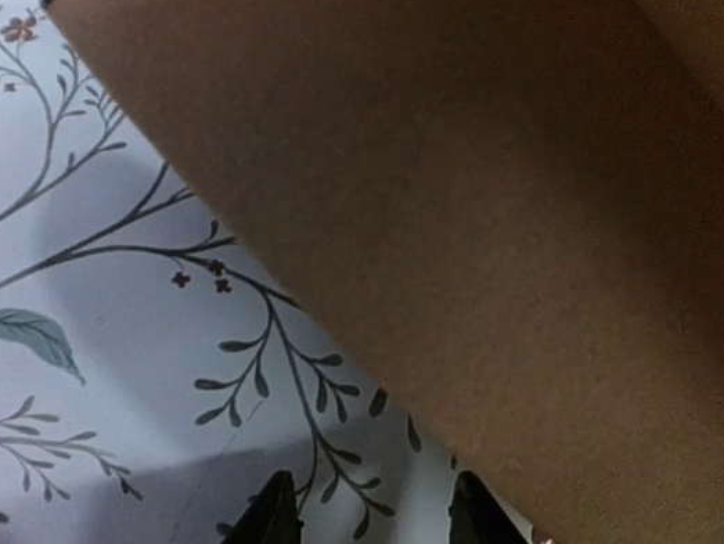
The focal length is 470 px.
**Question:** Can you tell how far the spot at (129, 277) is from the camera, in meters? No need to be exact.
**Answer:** 0.10 m

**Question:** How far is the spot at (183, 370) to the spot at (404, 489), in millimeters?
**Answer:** 64 mm

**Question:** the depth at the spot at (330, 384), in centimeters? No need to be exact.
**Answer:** 12 cm

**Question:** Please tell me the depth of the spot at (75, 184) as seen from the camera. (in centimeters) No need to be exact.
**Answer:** 10 cm

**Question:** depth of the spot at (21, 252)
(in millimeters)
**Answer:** 91 mm

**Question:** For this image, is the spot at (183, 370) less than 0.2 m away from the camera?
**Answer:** yes

